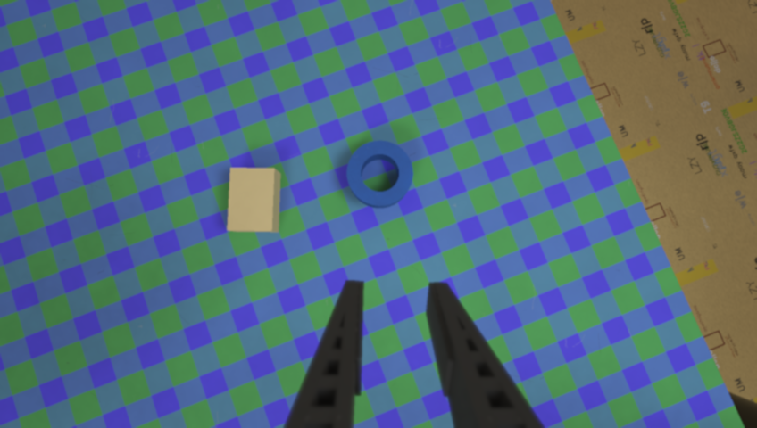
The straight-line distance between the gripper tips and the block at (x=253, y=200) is 22 cm.
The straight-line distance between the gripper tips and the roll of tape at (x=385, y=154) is 21 cm.
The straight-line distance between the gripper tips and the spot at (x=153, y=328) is 29 cm.
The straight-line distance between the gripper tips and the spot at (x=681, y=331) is 33 cm.
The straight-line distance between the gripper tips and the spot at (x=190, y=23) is 35 cm.
